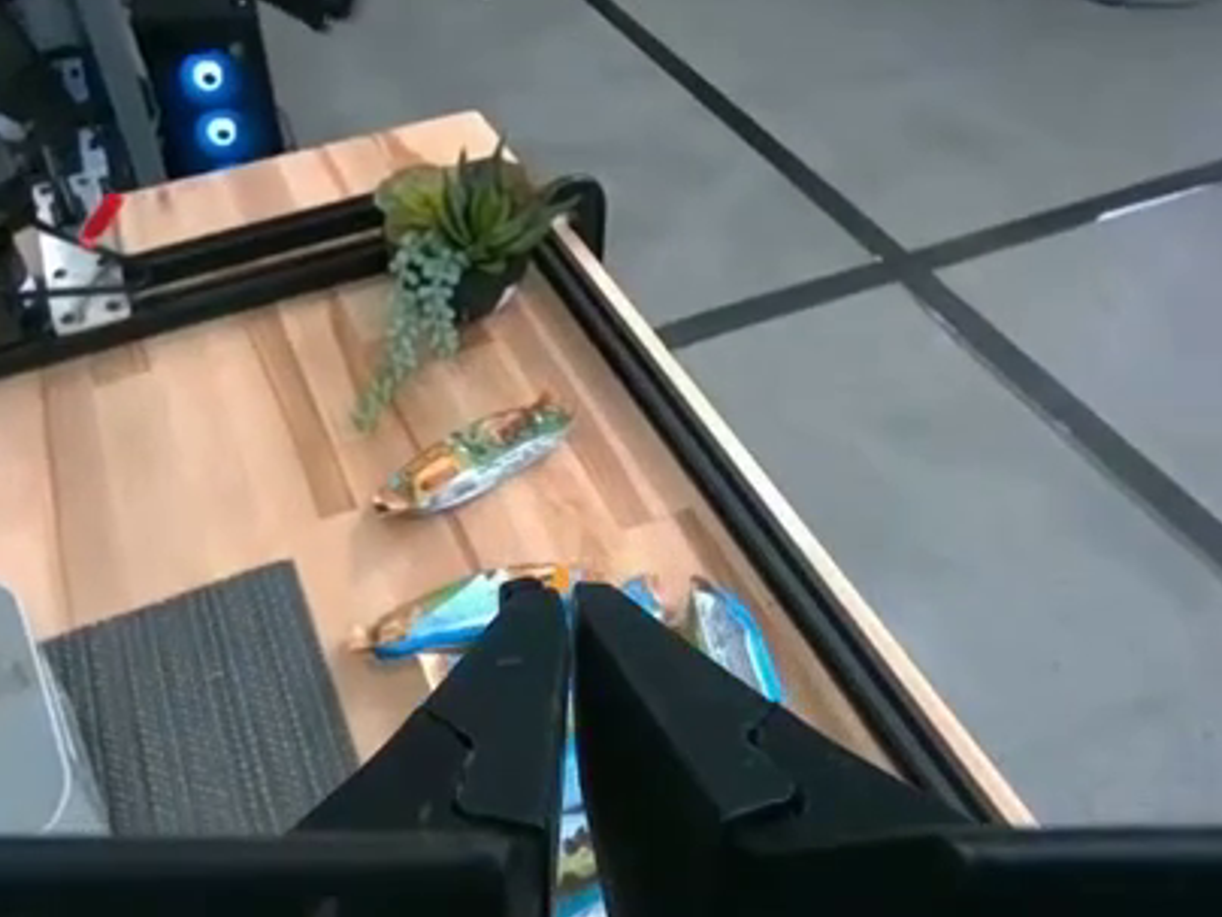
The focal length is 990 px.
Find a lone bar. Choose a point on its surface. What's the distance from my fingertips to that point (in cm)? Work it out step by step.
Where the fingertips would meet: at (585, 637), depth ~ 10.9 cm
Lone bar: at (473, 458), depth ~ 56.6 cm
Forward = object depth - fingertip depth = 56.6 - 10.9 = 45.7 cm
Right of the fingertips ~ -2.0 cm
Down from the fingertips ~ -2.4 cm
Total distance = sqrt(forward**2 + right**2 + down**2) = sqrt(45.7**2 + (-2.0)**2 + (-2.4)**2) = 45.8 cm
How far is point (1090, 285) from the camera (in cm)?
195.2
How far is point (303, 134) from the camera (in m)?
2.443
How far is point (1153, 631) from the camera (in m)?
1.436
